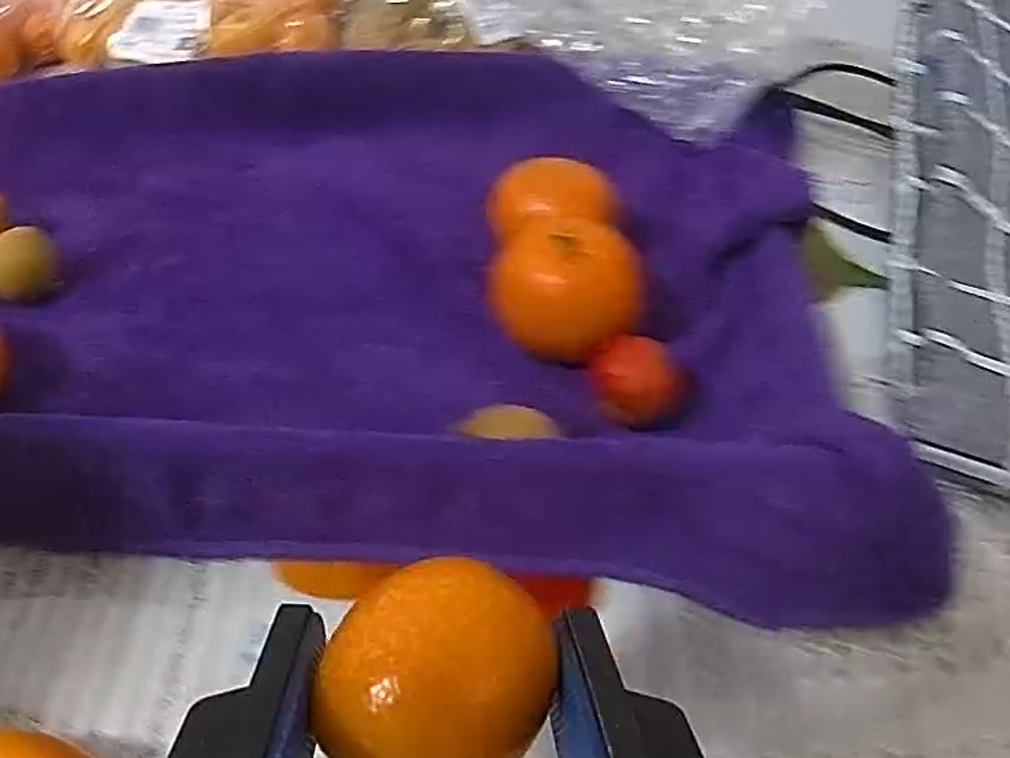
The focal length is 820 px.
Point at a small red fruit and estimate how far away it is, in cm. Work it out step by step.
Pixel: (636, 379)
Edges: (597, 394), (677, 365)
Apparent span = √((677 - 597)² + (394 - 365)²) = 85 px
Real span ≈ 2.2 cm
Distance = focal length × real span / apparent span = 820 × 2.2 / 85 = 21.2 cm
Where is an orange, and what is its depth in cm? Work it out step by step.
Pixel: (437, 679)
Edges: (344, 619), (527, 747)
Apparent span = √((527 - 344)² + (747 - 619)²) = 223 px
Real span ≈ 3.0 cm
Distance = focal length × real span / apparent span = 820 × 3.0 / 223 = 11.0 cm
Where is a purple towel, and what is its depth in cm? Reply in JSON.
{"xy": [268, 337], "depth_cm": 24.5}
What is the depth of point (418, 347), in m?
0.239
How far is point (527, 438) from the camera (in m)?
0.176
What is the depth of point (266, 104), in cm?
31.9
